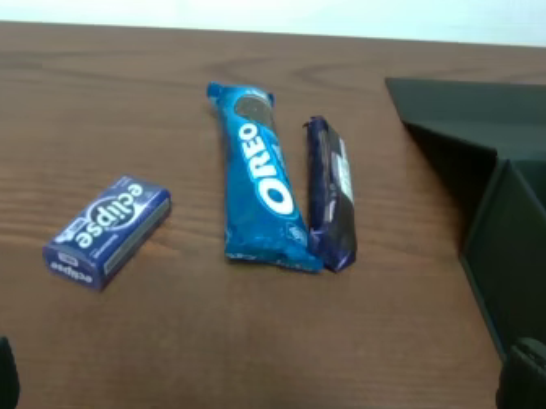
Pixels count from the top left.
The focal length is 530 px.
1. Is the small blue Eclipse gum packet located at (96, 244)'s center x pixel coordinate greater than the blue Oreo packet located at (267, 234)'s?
no
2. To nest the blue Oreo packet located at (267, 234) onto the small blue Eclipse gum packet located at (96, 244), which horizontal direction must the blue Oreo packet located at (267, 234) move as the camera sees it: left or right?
left
